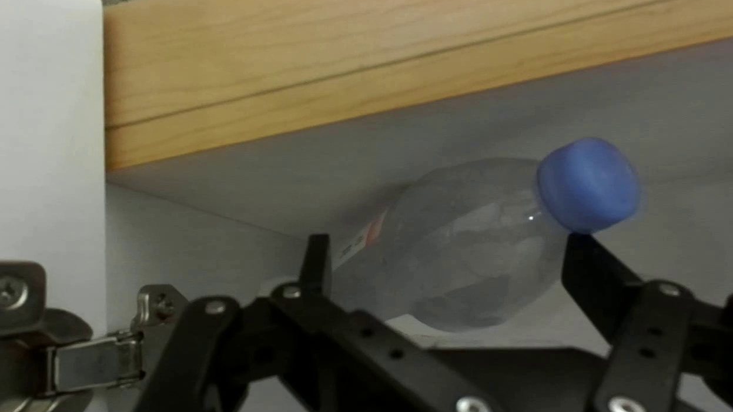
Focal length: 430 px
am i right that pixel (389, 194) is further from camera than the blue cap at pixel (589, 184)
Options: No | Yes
Yes
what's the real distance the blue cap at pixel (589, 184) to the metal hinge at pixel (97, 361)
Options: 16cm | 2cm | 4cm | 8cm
16cm
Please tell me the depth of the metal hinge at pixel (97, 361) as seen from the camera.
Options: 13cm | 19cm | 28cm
13cm
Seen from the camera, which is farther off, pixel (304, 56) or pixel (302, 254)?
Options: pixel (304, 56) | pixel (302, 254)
pixel (302, 254)
